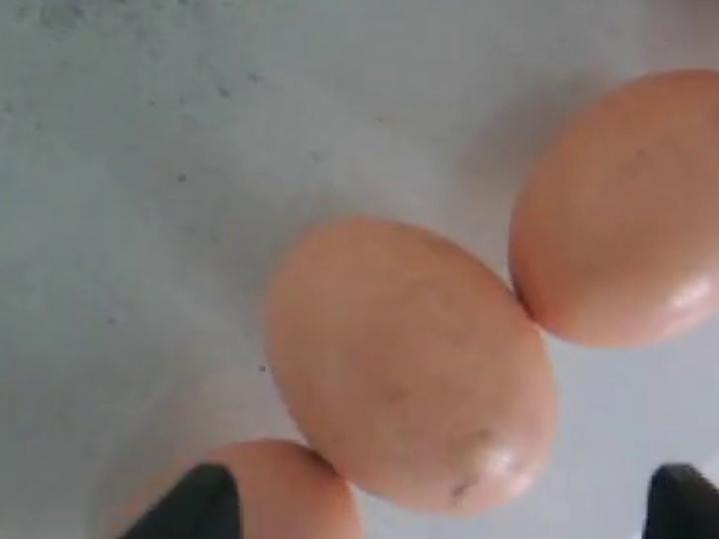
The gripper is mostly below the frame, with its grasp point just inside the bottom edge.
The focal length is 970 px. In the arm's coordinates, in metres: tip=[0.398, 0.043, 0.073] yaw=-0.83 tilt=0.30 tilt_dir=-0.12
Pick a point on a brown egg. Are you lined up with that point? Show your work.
Brown egg: at (654, 207)
Going straight down, the gripper lands at: (401, 445)
Gap right in the image: about 0.043 m
Gap up in the image: about 0.037 m
Image right, in the arm's axes = (cos(yaw), sin(yaw)) = (cos(-0.83), sin(-0.83)) = (0.675, -0.738)
Image up, in the arm's axes = (-sin(yaw), cos(yaw)) = (0.738, 0.675)
Move = gap right * image right + gap up * image up = 0.043 * (0.675, -0.738) + 0.037 * (0.738, 0.675) = (0.056, -0.007) m
Target = tip + move = (0.398, 0.043) + (0.056, -0.007) = (0.454, 0.036) m
Distance to move = sqrt(0.056^2 + (-0.007)^2) = 0.056 m
Lined up (within 0.02 m)? 0.056 >= 0.02, so no
